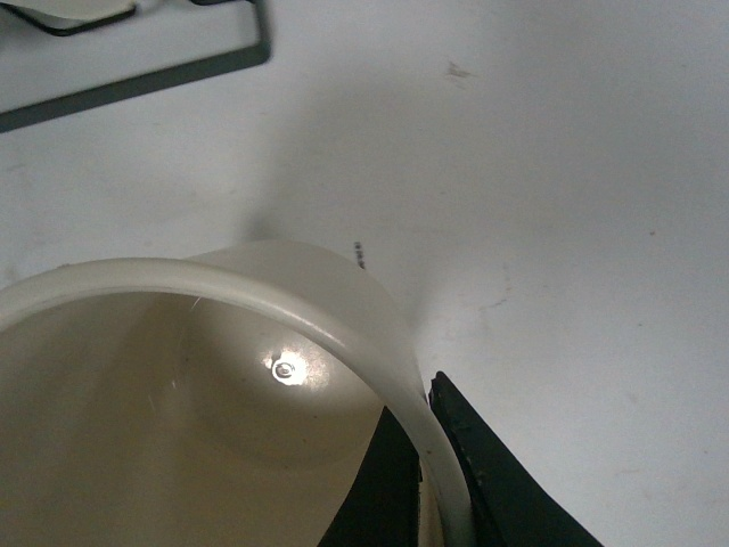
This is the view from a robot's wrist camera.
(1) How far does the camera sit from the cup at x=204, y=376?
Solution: About 0.157 metres from the camera.
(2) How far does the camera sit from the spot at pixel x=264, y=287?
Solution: About 0.062 metres from the camera.
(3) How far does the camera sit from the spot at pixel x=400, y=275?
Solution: About 0.194 metres from the camera.
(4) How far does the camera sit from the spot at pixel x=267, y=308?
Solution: About 0.062 metres from the camera.
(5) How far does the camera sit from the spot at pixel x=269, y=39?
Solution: About 0.199 metres from the camera.
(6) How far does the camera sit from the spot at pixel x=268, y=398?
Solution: About 0.160 metres from the camera.
